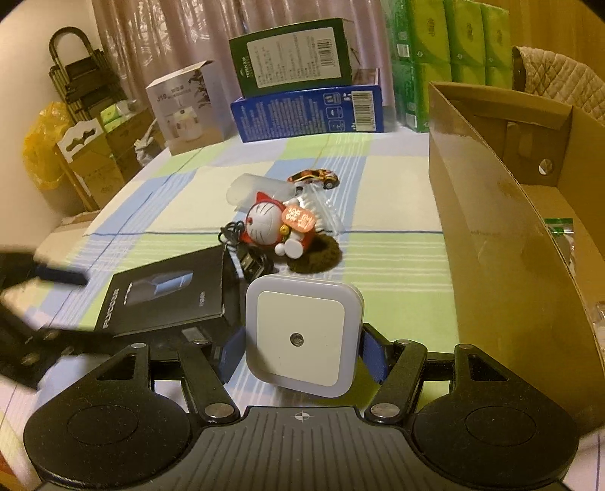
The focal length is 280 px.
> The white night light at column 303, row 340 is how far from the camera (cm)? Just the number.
13.1
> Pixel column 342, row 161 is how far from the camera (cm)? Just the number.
39.8
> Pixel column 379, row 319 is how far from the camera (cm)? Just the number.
20.8
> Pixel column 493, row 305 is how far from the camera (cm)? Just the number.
11.4
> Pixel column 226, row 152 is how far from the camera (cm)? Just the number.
51.2
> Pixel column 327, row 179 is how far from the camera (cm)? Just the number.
34.1
